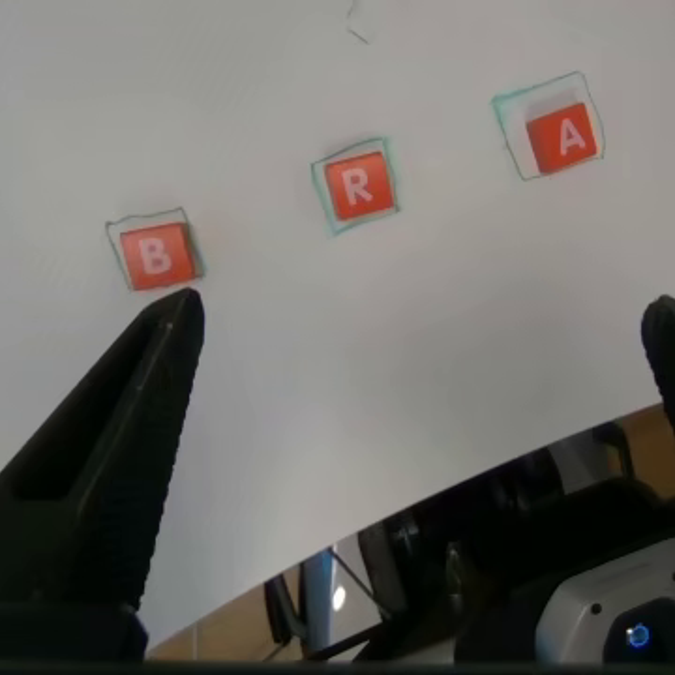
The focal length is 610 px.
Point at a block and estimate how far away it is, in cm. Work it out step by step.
Location: (559, 132)
Edges: (533, 148), (590, 129)
Apparent size = sqrt((590 - 533)**2 + (148 - 129)**2) = 60 px
Real size ~ 3.3 cm
Distance from the camera = focal length * real size / apparent size = 610 * 3.3 / 60 = 33.5 cm
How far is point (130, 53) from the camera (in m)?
0.294
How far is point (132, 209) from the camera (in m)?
0.306
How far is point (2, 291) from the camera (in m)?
0.301
